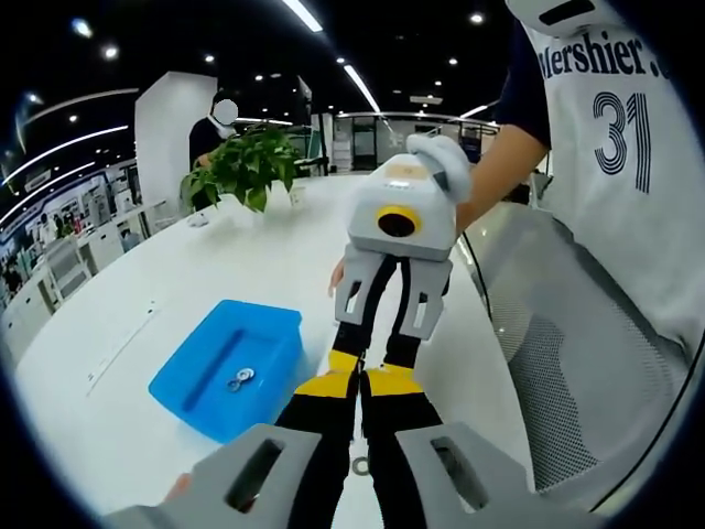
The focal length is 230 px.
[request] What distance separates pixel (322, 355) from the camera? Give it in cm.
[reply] Depth: 26.3 centimeters.
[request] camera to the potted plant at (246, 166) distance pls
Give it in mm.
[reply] Estimated at 546 millimeters.
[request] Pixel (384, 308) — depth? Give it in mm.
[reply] It's roughly 340 millimeters from the lens.
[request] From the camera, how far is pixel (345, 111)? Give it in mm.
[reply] Looks like 5127 millimeters.
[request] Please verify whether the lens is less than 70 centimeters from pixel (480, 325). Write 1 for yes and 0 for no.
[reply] 1
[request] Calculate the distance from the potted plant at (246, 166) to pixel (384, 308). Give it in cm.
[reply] ~52.2 centimeters
